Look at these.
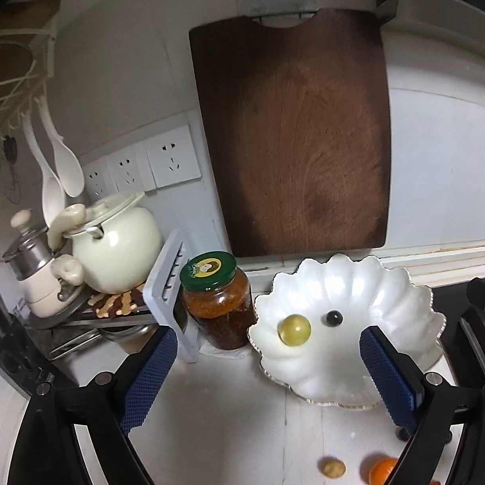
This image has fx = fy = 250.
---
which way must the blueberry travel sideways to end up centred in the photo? left
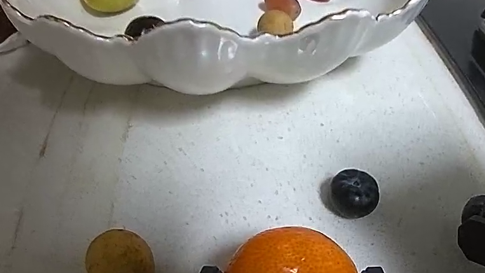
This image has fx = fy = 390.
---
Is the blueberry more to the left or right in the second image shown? right
